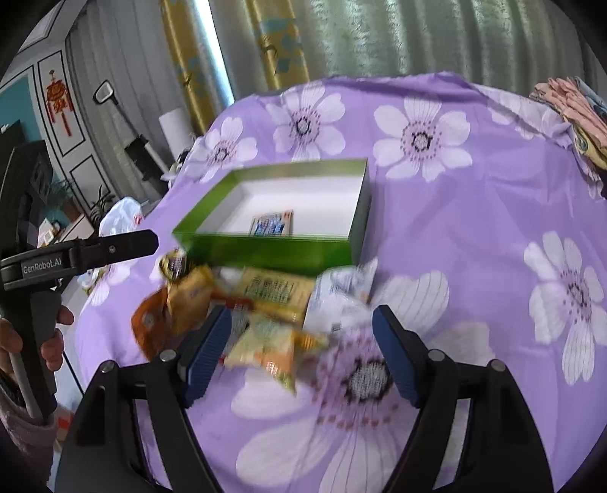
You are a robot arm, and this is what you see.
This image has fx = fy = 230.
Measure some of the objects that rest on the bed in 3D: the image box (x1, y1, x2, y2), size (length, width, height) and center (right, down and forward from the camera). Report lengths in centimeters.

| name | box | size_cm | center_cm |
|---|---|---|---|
| yellow snack packet | [224, 312, 328, 394] | [8.5, 6.2, 4.0] | [-2.8, 9.7, 19.8] |

